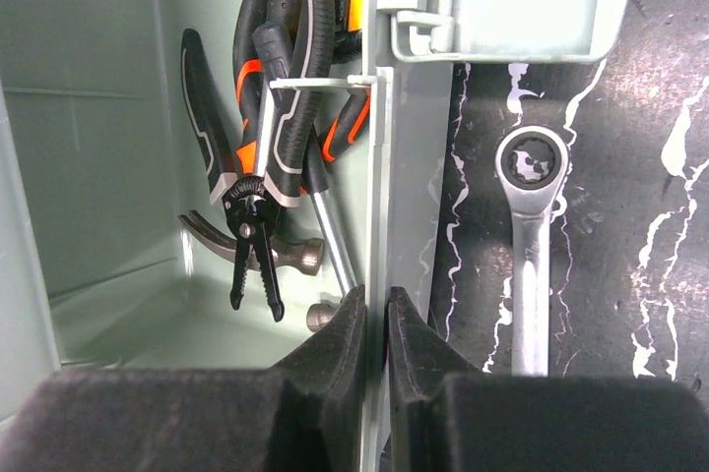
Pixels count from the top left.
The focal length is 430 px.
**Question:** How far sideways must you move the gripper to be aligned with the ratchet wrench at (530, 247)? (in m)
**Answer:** 0.080m right

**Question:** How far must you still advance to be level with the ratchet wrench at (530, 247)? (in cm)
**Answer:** about 4.7cm

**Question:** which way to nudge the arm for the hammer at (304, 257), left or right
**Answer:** left

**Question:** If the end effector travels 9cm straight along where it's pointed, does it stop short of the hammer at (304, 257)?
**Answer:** no

